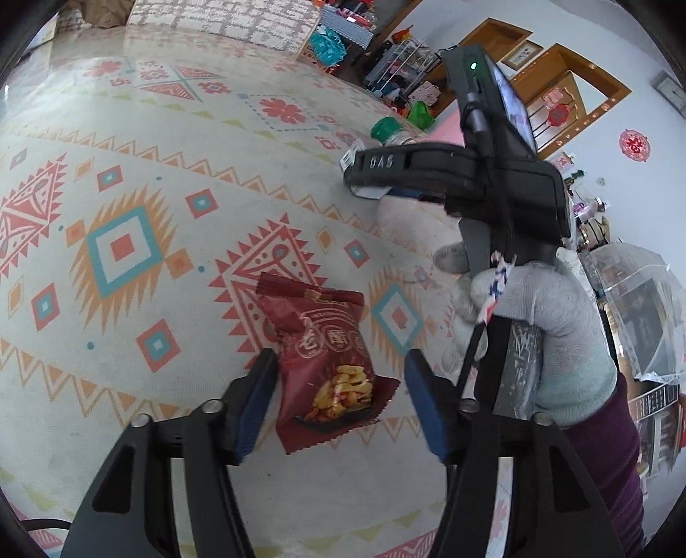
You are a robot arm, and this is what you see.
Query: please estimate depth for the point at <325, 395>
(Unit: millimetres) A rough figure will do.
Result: 94 mm
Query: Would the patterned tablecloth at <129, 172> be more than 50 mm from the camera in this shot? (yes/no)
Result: yes
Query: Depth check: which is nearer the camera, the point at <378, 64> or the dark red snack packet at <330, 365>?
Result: the dark red snack packet at <330, 365>
